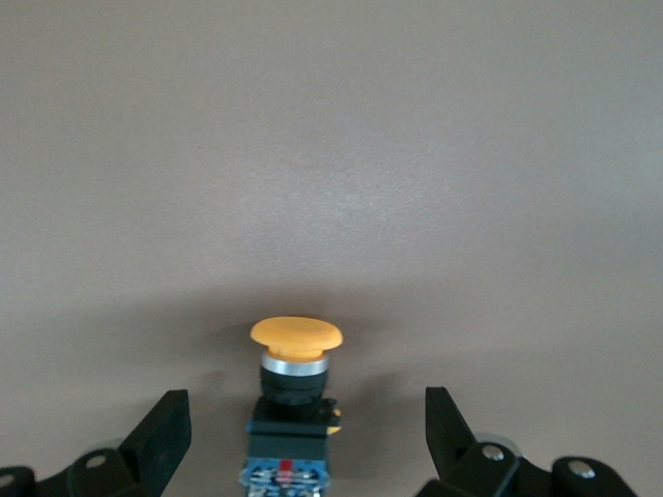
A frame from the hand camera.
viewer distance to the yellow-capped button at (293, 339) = 164 millimetres
